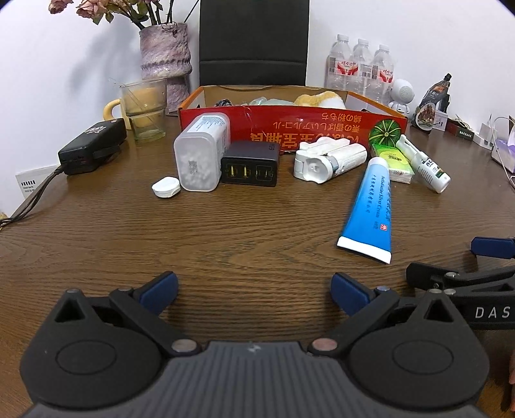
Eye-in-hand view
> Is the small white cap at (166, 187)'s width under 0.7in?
No.
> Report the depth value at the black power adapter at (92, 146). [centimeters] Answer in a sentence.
In this image, the depth of the black power adapter at (92, 146) is roughly 28.2cm.
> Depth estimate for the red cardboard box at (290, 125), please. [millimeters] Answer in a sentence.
The range from the camera to the red cardboard box at (290, 125) is 293mm.
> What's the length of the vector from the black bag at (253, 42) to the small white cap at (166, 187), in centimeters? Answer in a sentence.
The segment joining the black bag at (253, 42) and the small white cap at (166, 187) has a length of 44.0cm.
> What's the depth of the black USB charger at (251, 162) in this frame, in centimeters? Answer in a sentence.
Along the camera's viewing axis, the black USB charger at (251, 162) is 24.2cm out.
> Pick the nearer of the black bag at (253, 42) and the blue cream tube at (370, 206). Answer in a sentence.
Of the black bag at (253, 42) and the blue cream tube at (370, 206), the one in front from the camera's view is the blue cream tube.
